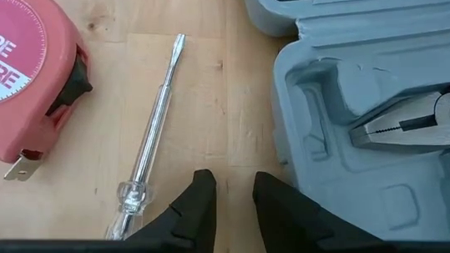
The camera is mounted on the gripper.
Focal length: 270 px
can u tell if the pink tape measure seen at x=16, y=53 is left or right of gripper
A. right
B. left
B
